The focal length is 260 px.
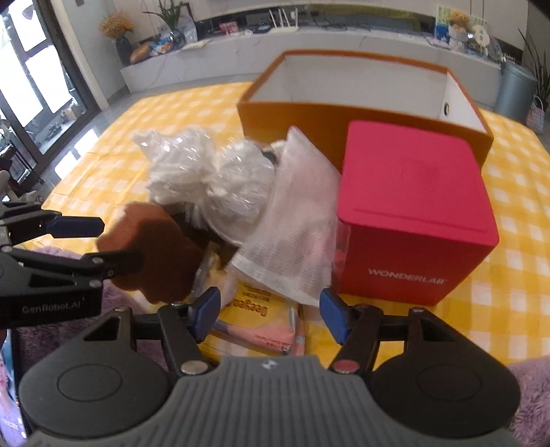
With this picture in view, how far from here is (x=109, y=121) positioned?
169.0 cm

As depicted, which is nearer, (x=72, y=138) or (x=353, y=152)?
(x=353, y=152)

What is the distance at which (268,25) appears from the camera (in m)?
1.367

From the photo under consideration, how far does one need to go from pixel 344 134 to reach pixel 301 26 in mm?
1681

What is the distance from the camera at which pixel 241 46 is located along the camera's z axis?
141.6 centimetres

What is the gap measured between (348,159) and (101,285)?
17.8 centimetres

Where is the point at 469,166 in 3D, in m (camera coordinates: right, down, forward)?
(0.158, -0.053, 0.156)

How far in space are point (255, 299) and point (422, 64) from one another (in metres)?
0.422

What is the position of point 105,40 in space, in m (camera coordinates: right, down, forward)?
(-1.595, -1.834, 1.540)

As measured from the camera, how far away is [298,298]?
201 millimetres

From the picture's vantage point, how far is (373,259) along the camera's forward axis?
6.73 inches

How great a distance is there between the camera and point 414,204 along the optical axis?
0.146 metres

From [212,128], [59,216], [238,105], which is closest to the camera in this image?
[59,216]

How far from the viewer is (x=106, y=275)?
0.134 meters

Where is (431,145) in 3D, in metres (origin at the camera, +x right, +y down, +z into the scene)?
(0.131, -0.072, 0.174)

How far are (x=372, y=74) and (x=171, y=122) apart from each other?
41.9 cm

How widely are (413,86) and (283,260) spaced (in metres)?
0.370

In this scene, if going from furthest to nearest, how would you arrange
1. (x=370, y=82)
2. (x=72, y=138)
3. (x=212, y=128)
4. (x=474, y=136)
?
1. (x=72, y=138)
2. (x=212, y=128)
3. (x=370, y=82)
4. (x=474, y=136)

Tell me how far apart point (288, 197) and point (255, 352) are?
0.141 metres

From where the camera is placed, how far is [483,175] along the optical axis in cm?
28.6

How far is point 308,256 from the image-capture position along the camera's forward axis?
8.28 inches

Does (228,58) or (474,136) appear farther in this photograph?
(228,58)

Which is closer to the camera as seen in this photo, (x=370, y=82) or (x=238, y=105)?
(x=238, y=105)
